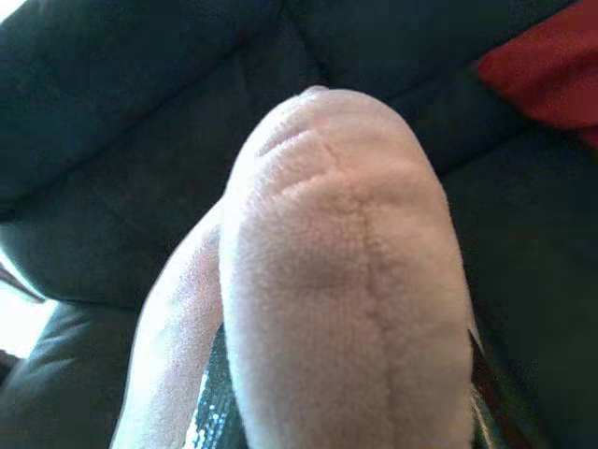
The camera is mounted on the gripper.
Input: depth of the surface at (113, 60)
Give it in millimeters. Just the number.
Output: 499
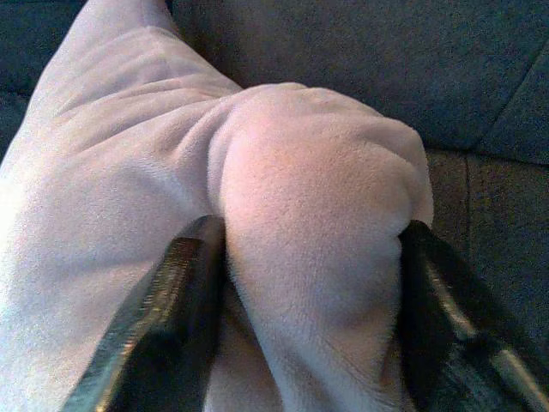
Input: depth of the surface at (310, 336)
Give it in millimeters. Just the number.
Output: 69
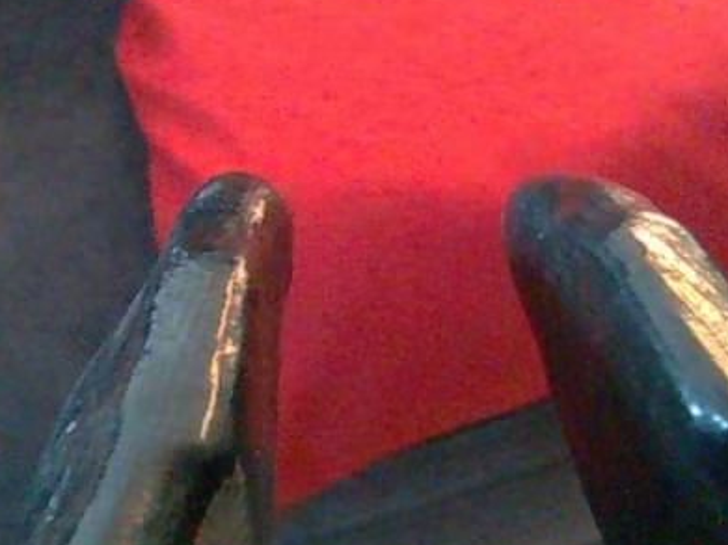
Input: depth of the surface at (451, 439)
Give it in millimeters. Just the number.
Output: 322
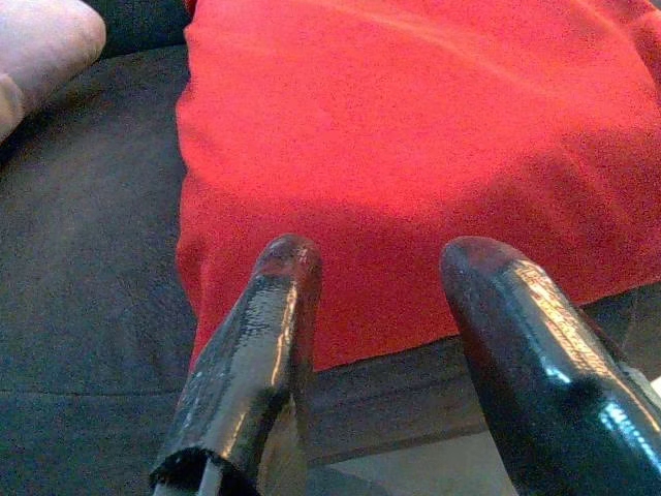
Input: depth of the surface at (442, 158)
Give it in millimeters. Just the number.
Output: 185
